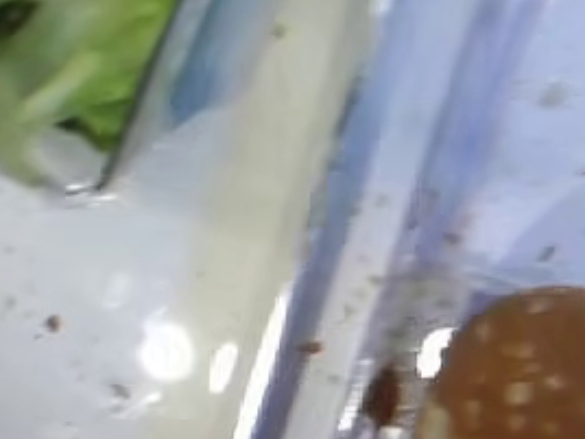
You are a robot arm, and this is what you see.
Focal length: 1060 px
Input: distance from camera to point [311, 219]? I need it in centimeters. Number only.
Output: 24.2
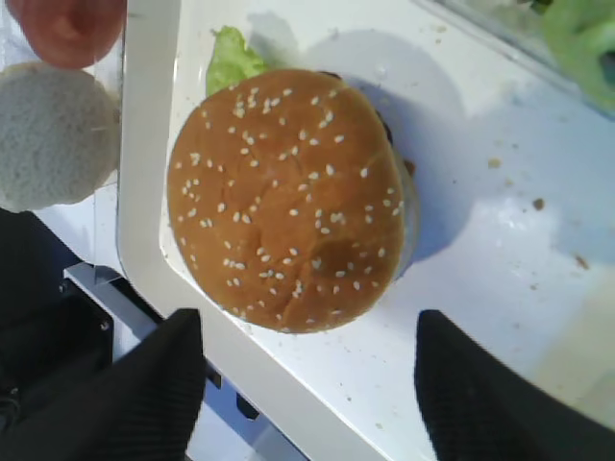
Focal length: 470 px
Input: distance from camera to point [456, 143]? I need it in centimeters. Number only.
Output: 16.6
